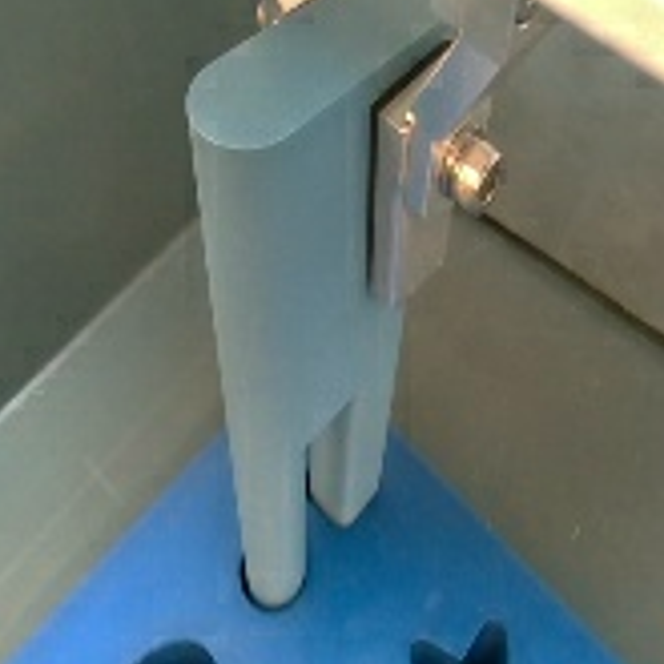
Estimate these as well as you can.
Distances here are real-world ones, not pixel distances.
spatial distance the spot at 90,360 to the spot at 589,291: 25.5 centimetres
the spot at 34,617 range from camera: 24.9 centimetres
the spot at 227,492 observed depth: 22.3 centimetres
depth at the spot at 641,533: 26.6 centimetres
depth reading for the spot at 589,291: 32.6 centimetres
